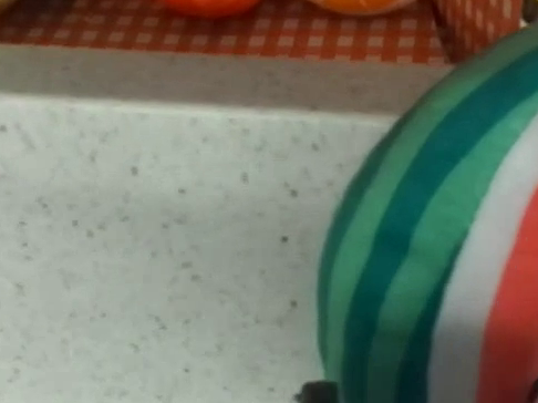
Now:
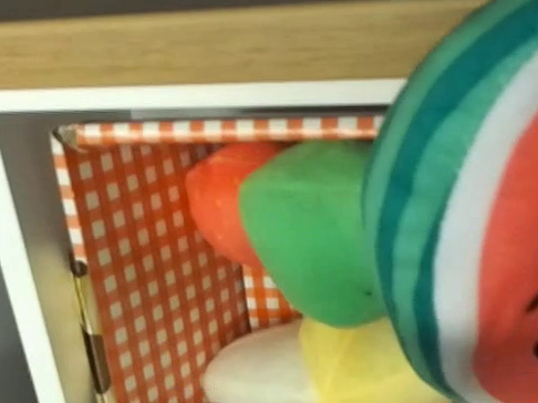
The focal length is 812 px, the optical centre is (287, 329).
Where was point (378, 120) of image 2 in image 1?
out of view
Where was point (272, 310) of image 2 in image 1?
out of view
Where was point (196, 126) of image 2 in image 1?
out of view
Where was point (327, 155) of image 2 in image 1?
out of view
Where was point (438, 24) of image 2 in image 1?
out of view
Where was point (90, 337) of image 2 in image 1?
out of view
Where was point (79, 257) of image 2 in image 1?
out of view
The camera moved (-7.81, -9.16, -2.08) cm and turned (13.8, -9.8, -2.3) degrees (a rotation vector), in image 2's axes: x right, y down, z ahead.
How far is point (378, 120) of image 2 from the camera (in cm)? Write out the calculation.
Match in image 1: out of view, so can't triangulate
Estimated depth ≈ 23.2 cm
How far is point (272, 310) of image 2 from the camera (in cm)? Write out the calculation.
Match in image 1: out of view, so can't triangulate
Estimated depth ≈ 37.0 cm
